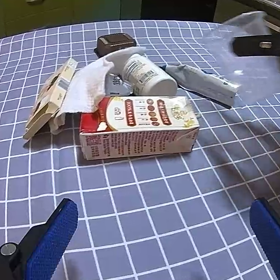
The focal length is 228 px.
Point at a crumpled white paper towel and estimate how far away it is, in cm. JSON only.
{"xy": [93, 82], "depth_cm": 22.4}
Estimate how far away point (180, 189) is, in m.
0.208
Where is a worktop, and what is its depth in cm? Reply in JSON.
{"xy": [163, 230], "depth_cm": 17.8}
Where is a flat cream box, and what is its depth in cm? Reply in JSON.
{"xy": [50, 101], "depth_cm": 20.8}
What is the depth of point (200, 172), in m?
0.224
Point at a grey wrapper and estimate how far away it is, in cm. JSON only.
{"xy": [204, 82], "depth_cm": 30.2}
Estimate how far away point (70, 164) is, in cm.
21.1
